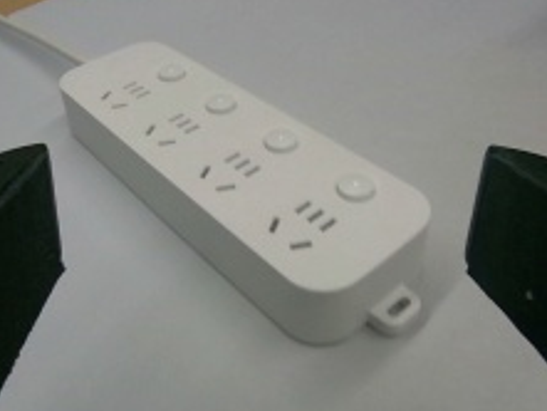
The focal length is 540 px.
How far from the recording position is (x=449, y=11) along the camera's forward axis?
0.398 metres

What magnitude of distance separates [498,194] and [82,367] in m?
0.151

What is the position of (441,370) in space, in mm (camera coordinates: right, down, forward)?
(56, 56, 187)

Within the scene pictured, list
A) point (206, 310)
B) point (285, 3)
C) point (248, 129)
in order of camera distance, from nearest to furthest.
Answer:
1. point (206, 310)
2. point (248, 129)
3. point (285, 3)

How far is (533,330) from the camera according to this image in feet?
0.312

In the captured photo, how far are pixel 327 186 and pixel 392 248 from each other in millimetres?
38

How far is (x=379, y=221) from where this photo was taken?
0.647ft

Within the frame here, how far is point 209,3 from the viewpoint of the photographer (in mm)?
423

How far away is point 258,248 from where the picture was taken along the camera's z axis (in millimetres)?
187

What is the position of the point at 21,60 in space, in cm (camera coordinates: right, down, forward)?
(-17.8, -10.2, 36.0)

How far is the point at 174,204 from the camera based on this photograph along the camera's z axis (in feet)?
0.732

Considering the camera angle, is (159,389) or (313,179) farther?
(313,179)

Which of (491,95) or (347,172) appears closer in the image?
(347,172)

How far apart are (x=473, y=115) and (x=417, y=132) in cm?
3.6

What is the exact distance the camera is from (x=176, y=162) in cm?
22.5

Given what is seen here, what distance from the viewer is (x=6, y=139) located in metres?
0.291

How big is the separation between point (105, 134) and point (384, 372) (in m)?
0.163

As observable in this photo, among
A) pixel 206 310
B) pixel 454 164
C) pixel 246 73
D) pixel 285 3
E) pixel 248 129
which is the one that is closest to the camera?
pixel 206 310

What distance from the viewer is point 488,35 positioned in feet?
1.207

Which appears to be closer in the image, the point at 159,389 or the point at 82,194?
the point at 159,389

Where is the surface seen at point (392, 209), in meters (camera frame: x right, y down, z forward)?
(0.043, 0.001, 0.202)

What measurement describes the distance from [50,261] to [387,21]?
34.5 cm

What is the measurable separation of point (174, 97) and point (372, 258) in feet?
0.439
